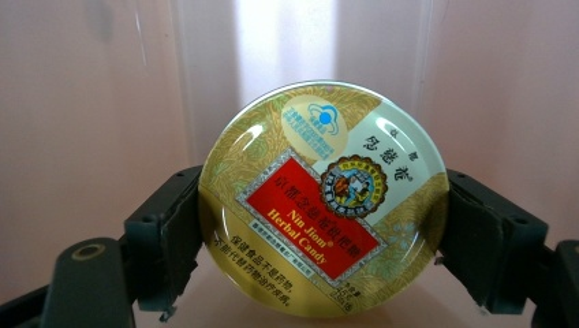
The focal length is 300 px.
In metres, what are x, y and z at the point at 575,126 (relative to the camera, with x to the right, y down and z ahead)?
(0.176, -0.023, 0.181)

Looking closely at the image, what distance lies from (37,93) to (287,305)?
195mm

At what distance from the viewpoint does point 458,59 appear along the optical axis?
0.169 m

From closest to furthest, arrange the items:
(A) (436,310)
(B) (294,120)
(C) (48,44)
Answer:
(B) (294,120) → (C) (48,44) → (A) (436,310)

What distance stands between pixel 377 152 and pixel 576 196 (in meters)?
0.213

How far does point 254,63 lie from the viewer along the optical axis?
0.557 feet

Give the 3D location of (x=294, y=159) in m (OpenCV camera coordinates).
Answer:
(0.001, -0.001, 0.068)

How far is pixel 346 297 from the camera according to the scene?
7.7cm

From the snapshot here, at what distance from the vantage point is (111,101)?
17.7cm

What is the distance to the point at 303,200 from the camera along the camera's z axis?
70 mm

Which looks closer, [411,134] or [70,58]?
[411,134]

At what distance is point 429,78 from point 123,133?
0.615ft

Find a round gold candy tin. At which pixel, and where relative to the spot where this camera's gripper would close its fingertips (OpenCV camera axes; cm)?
[324, 198], offset (-0.1, 0.0, -4.2)

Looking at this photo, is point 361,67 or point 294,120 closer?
point 294,120

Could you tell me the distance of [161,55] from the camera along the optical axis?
0.553 feet

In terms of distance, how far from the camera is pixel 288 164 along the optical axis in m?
0.068

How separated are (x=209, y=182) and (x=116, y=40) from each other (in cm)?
14.2

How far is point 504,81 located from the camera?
6.78 inches
